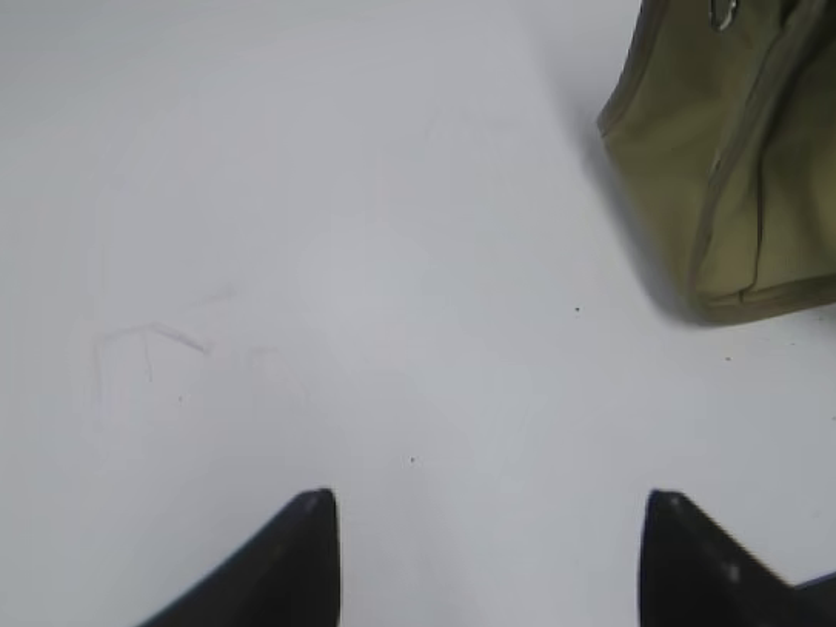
Work out where to send the fingers, relative to themselves, to reach the yellow bag near (782, 171). (in centimeters)
Right by 13.2 centimeters / up by 2.6 centimeters / forward by 24.2 centimeters
